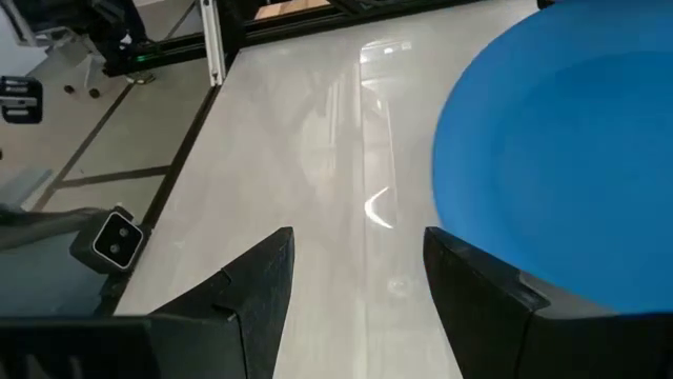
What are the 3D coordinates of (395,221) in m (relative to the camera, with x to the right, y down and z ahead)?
(0.054, 0.028, 0.305)

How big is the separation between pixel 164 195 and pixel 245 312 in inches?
15.12

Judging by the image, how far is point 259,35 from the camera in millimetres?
606

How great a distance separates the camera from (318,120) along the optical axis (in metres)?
0.42

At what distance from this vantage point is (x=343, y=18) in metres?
0.58

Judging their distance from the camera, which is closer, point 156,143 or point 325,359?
point 325,359

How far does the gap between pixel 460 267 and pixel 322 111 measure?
37.6 centimetres

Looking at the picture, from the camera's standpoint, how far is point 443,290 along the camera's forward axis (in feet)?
0.30

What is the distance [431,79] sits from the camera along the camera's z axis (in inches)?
16.84

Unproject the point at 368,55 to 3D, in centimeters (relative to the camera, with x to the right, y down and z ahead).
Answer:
(5.0, -19.7, 50.1)

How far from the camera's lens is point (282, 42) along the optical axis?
0.60 m

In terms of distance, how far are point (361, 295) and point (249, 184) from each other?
181 millimetres

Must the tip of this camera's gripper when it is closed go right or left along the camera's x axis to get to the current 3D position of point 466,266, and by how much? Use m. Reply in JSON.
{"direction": "right", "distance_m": 0.020}

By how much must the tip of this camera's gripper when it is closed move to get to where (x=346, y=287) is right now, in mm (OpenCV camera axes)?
(-1, 60, 165)

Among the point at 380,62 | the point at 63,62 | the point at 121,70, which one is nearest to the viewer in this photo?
the point at 380,62

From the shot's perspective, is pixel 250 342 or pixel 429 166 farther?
pixel 429 166

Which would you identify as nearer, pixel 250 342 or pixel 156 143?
pixel 250 342

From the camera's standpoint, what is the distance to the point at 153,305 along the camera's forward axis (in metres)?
0.30

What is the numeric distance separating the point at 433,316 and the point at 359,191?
13.7 centimetres

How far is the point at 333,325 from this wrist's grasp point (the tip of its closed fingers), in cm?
17.0

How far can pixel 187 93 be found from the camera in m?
0.57

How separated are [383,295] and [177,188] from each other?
0.27 metres

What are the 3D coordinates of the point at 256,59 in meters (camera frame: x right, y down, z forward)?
(-0.132, -0.220, 0.576)

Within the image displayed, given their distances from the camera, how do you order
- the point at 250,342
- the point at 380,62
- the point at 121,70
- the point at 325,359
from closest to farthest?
the point at 250,342 → the point at 325,359 → the point at 380,62 → the point at 121,70

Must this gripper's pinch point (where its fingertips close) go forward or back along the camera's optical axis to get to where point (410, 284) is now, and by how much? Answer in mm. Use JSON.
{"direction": "forward", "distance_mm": 155}

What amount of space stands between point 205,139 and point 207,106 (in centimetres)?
8.2

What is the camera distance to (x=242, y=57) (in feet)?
1.95
